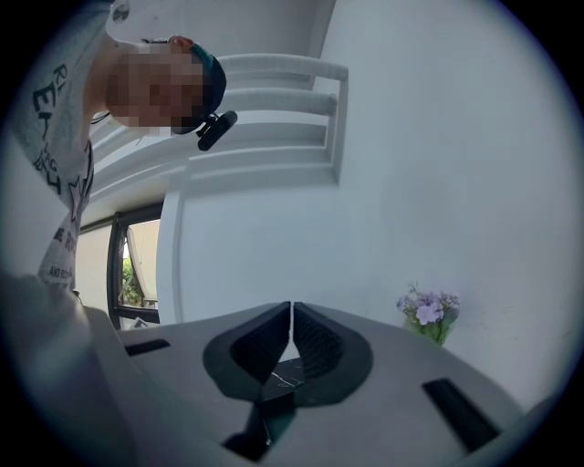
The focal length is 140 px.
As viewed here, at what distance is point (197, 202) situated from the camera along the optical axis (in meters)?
0.668

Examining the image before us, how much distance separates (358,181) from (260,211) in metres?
0.517

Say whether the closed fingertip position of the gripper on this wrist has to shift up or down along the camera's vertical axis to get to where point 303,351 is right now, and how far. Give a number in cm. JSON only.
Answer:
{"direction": "down", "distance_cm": 4.0}

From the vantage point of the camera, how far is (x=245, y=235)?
658mm

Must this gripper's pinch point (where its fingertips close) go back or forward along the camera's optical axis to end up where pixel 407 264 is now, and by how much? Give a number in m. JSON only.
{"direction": "forward", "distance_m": 0.267}

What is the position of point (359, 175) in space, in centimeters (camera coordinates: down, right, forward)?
(-27.1, 31.6, 59.1)

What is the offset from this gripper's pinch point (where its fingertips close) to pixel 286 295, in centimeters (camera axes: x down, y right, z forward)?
(23.9, -2.9, 49.9)

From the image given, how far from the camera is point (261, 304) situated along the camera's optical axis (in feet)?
1.895

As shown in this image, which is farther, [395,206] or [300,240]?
[300,240]

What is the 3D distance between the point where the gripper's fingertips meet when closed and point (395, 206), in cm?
49.5

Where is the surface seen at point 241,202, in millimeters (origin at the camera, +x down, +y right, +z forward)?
(-159, -283, 708)

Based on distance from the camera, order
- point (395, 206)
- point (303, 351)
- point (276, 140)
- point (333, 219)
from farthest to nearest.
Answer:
point (276, 140)
point (333, 219)
point (395, 206)
point (303, 351)

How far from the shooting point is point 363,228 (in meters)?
0.614

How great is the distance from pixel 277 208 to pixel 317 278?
0.416m

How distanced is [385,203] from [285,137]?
823 mm

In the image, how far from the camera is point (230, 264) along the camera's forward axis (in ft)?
1.988

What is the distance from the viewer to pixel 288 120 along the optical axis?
769 millimetres

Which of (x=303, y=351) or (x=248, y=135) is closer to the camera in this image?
(x=303, y=351)

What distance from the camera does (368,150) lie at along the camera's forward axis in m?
0.498

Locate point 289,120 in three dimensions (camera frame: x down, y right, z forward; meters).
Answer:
(-0.745, -0.027, 0.770)

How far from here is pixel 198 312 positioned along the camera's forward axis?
0.514 m

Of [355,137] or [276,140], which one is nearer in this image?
[355,137]

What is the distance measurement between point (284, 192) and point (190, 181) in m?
0.593

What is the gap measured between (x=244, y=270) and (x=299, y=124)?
0.975 metres

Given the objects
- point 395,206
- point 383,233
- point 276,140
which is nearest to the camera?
point 395,206

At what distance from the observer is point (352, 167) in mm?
642

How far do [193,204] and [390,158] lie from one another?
3.098 feet
